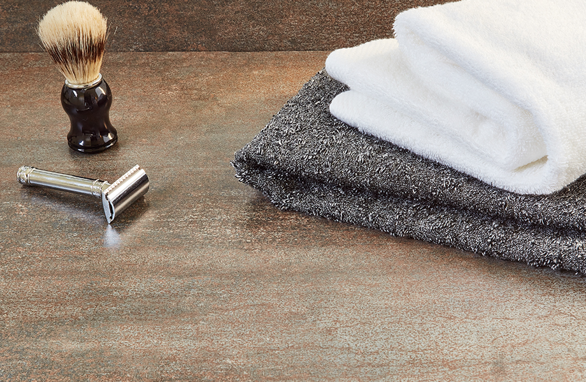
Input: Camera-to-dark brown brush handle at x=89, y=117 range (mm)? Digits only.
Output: 646
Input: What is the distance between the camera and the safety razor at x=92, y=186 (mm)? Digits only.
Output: 592
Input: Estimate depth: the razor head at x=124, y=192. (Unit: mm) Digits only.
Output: 588
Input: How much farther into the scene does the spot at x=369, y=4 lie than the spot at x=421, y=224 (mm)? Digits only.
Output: 225
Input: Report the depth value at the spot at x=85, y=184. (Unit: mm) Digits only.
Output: 595
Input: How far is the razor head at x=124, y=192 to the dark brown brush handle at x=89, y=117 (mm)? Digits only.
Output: 89
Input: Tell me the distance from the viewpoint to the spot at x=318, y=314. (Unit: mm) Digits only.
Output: 509
